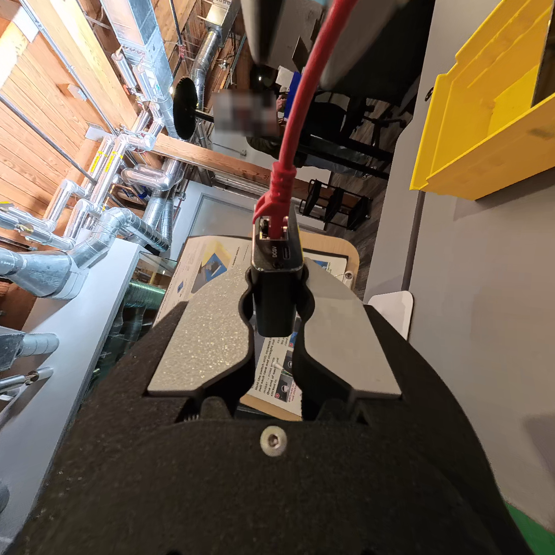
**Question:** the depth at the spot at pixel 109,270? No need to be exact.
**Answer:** approx. 2.6 m

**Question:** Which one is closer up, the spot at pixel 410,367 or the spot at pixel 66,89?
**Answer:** the spot at pixel 410,367

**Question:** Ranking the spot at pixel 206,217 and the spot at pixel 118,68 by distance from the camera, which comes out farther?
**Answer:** the spot at pixel 206,217

